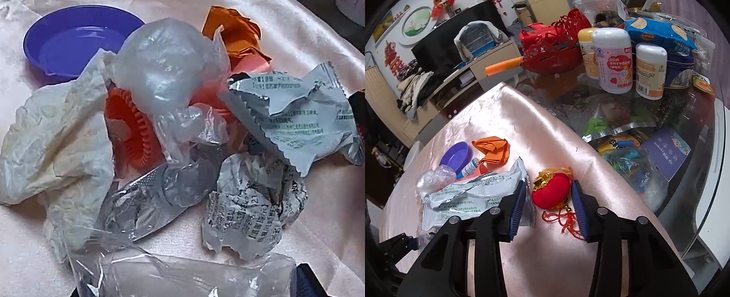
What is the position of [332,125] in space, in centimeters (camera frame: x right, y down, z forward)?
(7.5, -1.3, 14.7)

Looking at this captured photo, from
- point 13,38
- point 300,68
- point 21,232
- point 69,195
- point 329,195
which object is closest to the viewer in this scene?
point 69,195

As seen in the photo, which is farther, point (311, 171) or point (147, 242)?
point (311, 171)

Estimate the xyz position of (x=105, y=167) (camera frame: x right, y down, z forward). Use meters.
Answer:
(-0.025, 0.006, 0.100)

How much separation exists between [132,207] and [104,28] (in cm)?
14.1

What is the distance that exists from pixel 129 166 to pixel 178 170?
0.017 m

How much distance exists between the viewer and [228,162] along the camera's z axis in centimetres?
11.3

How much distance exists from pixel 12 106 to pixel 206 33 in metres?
0.125

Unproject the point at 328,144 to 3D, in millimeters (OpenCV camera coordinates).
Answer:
(69, -3, 140)

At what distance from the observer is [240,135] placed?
11.9 centimetres

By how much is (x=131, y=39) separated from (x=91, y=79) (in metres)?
0.020

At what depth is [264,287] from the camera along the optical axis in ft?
0.408

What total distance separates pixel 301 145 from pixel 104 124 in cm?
7.9

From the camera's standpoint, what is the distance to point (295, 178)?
117 mm

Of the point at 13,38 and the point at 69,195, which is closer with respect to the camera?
the point at 69,195

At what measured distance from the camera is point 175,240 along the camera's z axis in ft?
0.439

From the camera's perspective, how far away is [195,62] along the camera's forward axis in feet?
0.368

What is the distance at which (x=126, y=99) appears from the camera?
107 mm

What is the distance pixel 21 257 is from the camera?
117 millimetres

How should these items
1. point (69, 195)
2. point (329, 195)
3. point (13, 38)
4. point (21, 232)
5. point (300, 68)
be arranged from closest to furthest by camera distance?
point (69, 195), point (21, 232), point (329, 195), point (13, 38), point (300, 68)

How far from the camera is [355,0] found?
292 millimetres

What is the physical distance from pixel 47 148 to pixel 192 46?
63 millimetres

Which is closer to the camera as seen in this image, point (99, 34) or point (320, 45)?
point (99, 34)
